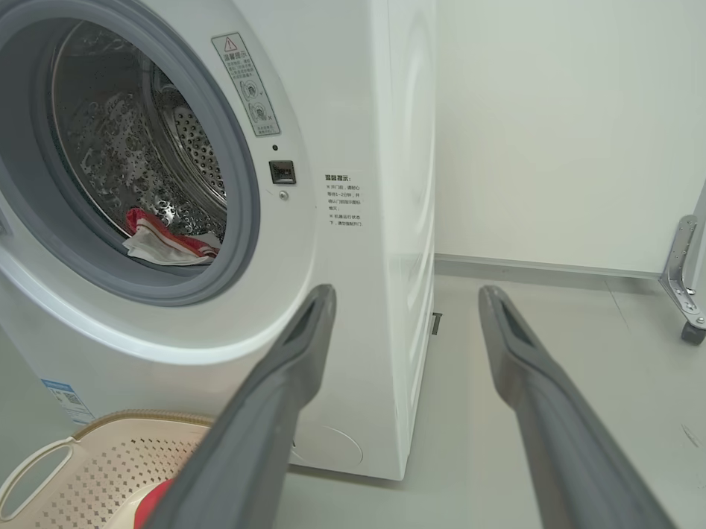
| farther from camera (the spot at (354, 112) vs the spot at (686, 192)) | The spot at (686, 192) |
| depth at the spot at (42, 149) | 0.469 m |
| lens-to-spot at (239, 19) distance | 0.286 m |
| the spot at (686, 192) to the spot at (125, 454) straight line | 1.132 m |
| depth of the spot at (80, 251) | 0.475 m |
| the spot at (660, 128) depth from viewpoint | 0.672 m |
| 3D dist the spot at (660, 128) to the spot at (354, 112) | 0.741 m |
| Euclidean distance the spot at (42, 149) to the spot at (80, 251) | 0.127 m |
